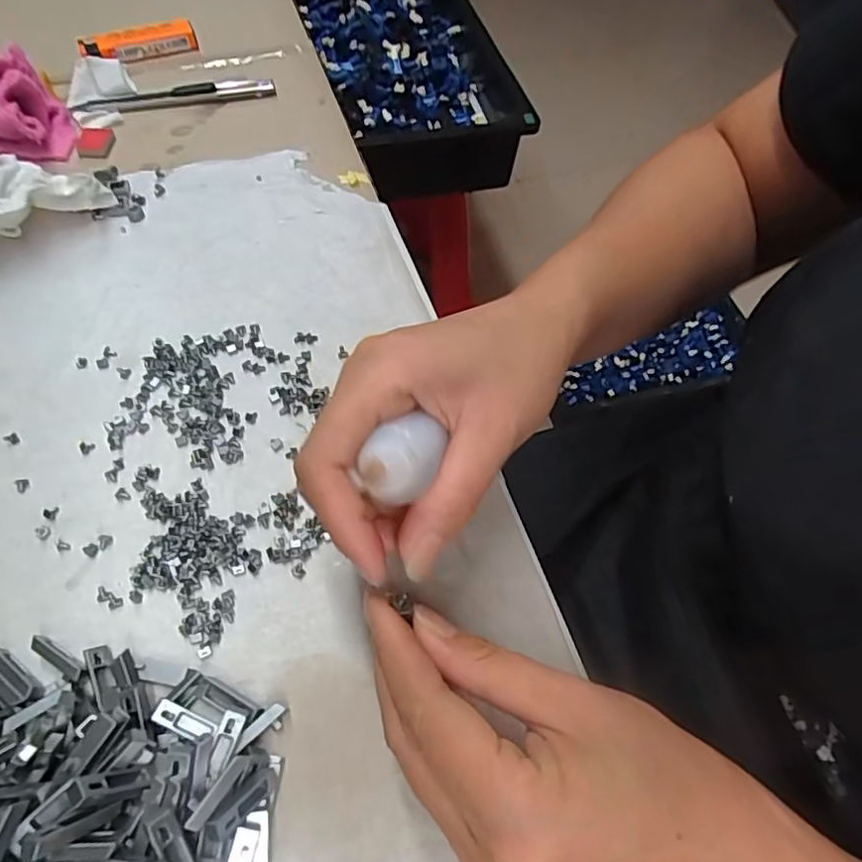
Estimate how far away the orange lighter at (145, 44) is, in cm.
41.1
